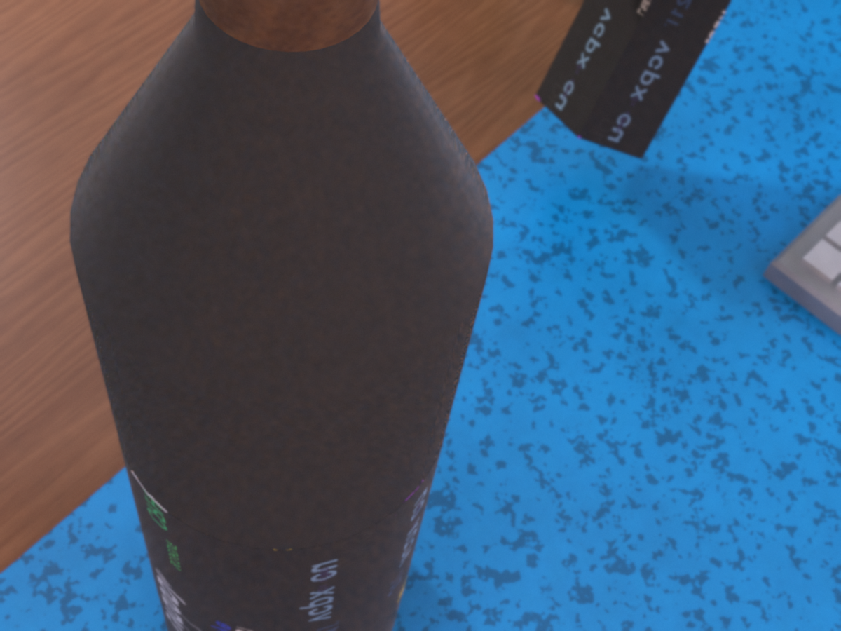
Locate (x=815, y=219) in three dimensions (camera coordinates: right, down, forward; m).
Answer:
(0.184, -0.045, 0.549)

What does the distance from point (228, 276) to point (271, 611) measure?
0.147 m

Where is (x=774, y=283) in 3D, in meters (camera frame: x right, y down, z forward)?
(0.162, -0.015, 0.539)

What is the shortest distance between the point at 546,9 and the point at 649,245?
15.5 centimetres

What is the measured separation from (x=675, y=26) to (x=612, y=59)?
0.030 metres

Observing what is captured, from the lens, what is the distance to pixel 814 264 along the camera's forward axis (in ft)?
1.736

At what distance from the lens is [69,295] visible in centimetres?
50.1

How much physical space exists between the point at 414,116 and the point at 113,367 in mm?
84

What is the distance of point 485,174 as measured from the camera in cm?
56.0

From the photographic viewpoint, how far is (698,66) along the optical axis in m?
0.613

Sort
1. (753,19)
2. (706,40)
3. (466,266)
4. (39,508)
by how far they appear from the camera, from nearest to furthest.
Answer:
(466,266)
(39,508)
(706,40)
(753,19)

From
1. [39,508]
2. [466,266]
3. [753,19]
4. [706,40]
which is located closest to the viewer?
[466,266]

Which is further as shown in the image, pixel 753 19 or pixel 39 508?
pixel 753 19

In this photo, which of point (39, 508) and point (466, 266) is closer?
point (466, 266)

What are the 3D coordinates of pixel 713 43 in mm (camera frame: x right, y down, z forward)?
(155, -144, 623)

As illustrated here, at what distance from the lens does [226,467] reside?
0.251 meters

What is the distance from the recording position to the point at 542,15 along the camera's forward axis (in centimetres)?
62.1

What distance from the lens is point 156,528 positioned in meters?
0.312

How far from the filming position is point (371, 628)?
1.247 ft

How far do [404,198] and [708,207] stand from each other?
37.7cm

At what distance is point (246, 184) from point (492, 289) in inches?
12.94

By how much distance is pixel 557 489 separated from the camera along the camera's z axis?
47.6 centimetres

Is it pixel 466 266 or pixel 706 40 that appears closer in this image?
pixel 466 266
